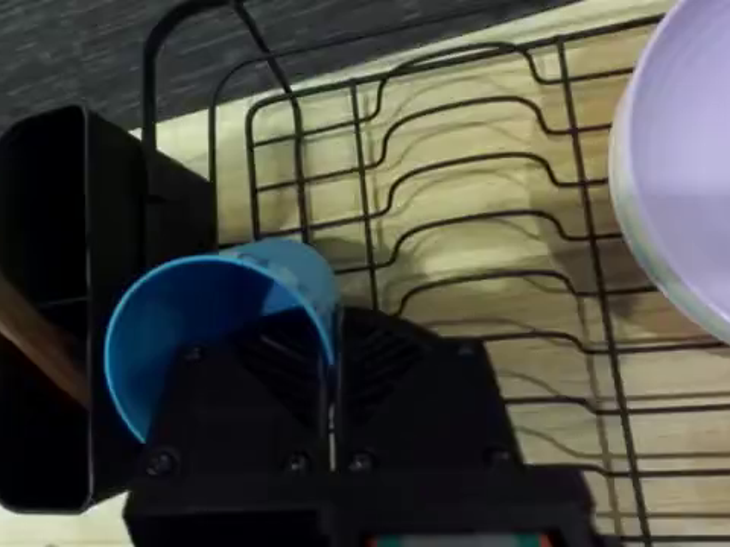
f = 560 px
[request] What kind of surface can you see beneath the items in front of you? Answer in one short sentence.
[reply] It is a light, wood-grained surface.
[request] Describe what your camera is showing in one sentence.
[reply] A black gripper is at a blue cup in a black wire dish rack, with a pale round dish on the right and a black container holding a wooden utensil on the left.
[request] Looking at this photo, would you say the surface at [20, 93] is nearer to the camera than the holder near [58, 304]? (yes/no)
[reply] No
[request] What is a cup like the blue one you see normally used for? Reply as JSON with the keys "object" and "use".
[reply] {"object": "blue cup", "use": "holding drinks"}
